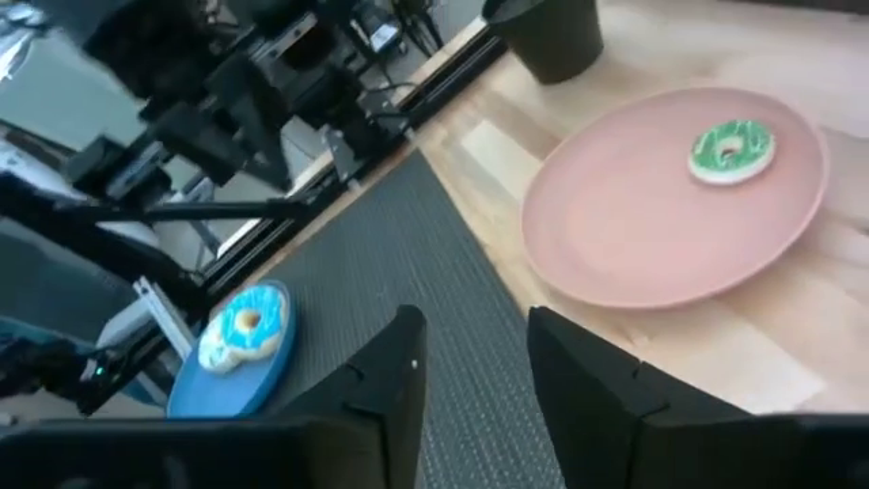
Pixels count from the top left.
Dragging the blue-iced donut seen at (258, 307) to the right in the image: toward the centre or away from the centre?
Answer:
toward the centre
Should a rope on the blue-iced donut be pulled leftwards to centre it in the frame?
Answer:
no
